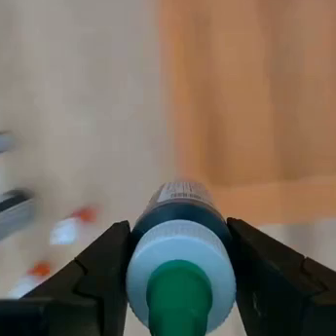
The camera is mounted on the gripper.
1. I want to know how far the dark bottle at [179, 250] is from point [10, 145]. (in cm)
Approx. 24.2 centimetres
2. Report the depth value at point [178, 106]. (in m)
Approx. 0.251 metres
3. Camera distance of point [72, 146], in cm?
Approx. 27.1 centimetres
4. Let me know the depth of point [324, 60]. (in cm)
Approx. 23.0 centimetres
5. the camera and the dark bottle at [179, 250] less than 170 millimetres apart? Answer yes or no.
Yes
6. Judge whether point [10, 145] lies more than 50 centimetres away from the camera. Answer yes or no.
No
